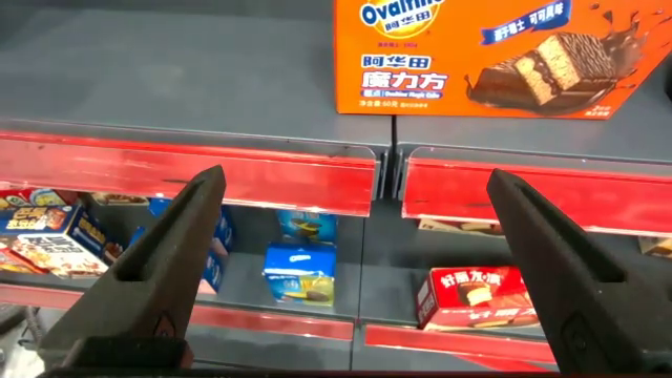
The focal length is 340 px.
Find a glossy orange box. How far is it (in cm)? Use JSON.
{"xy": [481, 58], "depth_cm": 18.5}
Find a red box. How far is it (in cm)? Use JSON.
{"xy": [475, 297], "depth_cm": 45.0}
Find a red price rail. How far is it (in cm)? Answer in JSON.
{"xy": [595, 163], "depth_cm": 19.8}
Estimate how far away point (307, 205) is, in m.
0.227
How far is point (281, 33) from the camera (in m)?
0.271
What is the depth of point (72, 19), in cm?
28.9
